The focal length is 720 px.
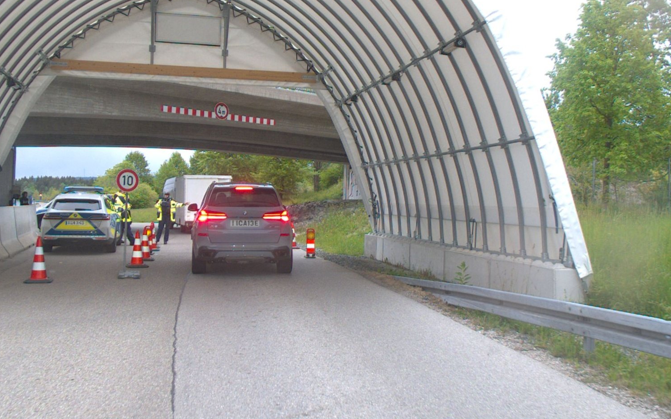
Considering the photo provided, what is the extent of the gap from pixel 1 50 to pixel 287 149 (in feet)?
107

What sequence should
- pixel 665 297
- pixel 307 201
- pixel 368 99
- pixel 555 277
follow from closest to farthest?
pixel 665 297 < pixel 555 277 < pixel 368 99 < pixel 307 201

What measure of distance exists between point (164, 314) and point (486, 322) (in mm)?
4076

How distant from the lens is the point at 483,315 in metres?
9.73

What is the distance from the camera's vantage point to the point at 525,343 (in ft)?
26.1

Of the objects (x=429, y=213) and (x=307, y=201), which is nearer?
(x=429, y=213)

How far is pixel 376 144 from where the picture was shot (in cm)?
1869

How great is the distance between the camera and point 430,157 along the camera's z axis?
1522 centimetres

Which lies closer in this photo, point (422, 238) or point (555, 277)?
point (555, 277)

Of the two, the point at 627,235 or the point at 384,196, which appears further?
the point at 384,196

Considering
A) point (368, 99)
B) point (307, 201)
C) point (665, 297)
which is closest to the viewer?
point (665, 297)

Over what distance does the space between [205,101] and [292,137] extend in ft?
33.3

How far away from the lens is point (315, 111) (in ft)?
115

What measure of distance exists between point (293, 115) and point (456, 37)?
23.7 meters

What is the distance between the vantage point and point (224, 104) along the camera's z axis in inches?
1285

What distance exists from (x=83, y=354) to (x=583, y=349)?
194 inches

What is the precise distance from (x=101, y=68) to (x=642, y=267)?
13.7m

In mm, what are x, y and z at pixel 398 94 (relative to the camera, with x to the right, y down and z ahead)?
(1375, -2369, 15682)

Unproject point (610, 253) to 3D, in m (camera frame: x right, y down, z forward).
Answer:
(4.21, 0.65, 11.26)

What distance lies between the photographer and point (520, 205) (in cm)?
1191

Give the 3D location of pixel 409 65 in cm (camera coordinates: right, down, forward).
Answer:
(143, -265, 1396)

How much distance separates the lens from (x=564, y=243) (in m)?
11.2

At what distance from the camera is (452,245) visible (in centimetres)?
1470
